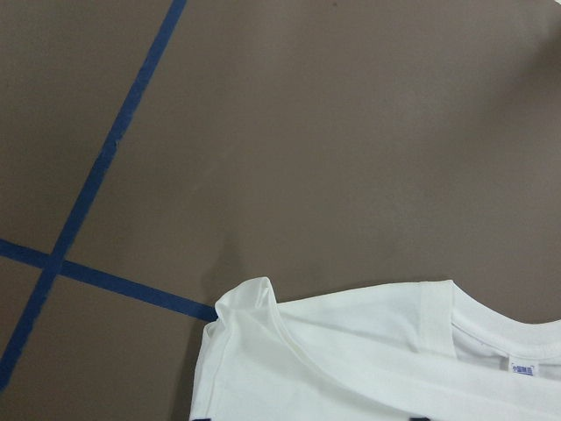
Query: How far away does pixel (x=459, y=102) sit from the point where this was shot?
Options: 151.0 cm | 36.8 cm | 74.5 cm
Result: 36.8 cm
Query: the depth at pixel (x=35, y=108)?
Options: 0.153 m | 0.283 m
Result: 0.283 m
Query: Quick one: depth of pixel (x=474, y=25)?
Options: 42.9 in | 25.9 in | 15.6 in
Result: 15.6 in
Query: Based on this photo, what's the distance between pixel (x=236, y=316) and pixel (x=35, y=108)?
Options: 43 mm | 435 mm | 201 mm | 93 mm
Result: 201 mm
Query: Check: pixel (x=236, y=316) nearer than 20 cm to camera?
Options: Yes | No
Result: No
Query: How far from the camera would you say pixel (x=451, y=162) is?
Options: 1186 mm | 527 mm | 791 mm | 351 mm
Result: 351 mm
